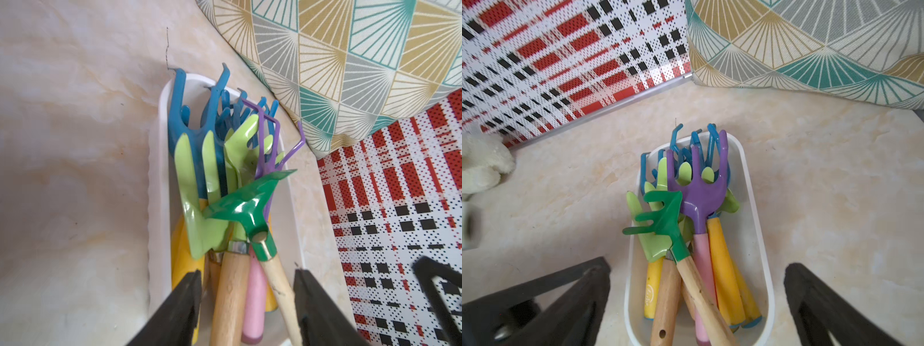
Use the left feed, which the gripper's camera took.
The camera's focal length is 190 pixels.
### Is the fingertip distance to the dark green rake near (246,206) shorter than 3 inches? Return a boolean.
true

